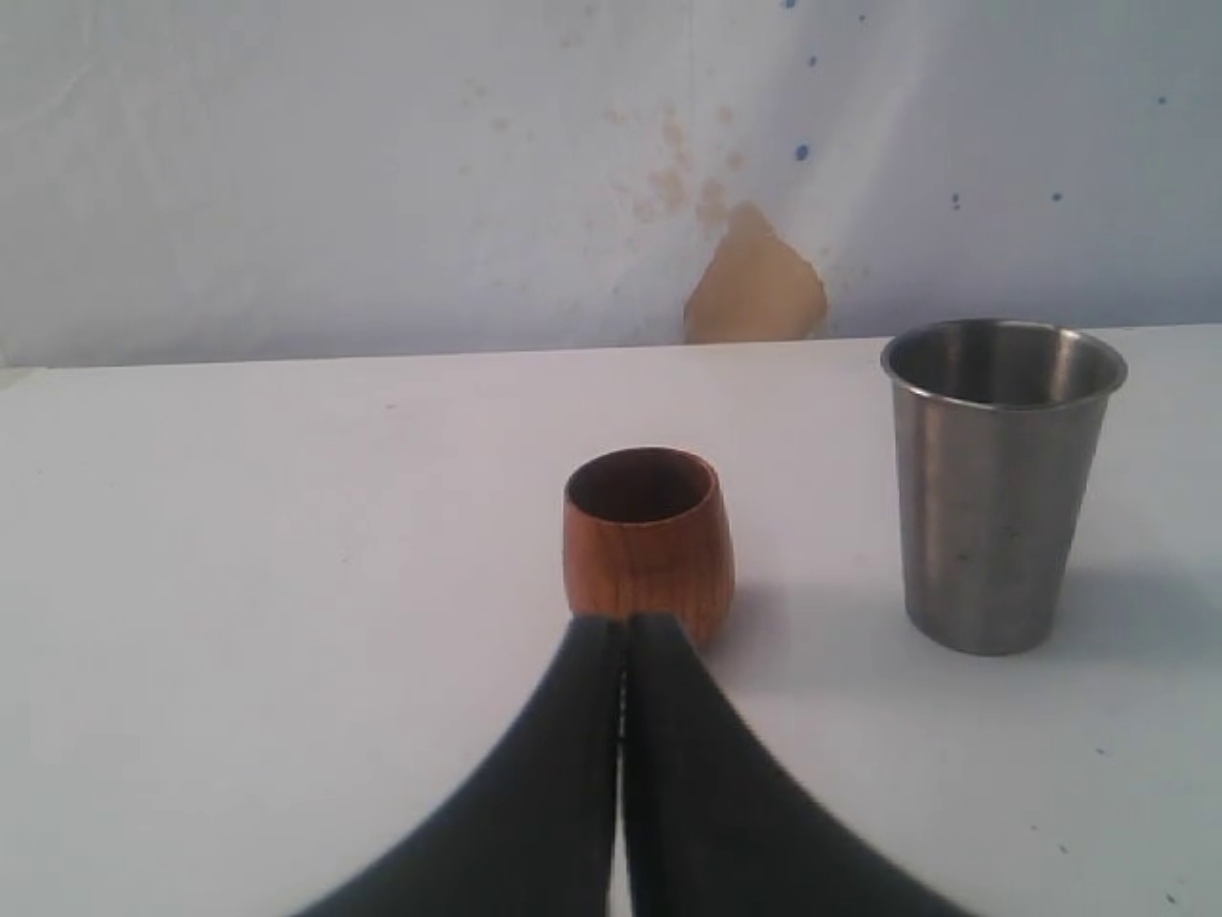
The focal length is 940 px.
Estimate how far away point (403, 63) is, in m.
0.72
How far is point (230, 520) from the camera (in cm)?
56.8
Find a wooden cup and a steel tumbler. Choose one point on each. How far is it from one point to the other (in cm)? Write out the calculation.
Wooden cup: pixel (648, 547), depth: about 38.3 cm
Steel tumbler: pixel (1003, 490), depth: about 35.2 cm
Offset across the image: about 13.3 cm
Depth offset = 38.3 - 35.2 = 3.1 cm
Total distance = sqrt(offset across the image^2 + depth offset^2) = sqrt(13.3^2 + 3.1^2) = 13.7 cm
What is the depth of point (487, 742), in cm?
38.0
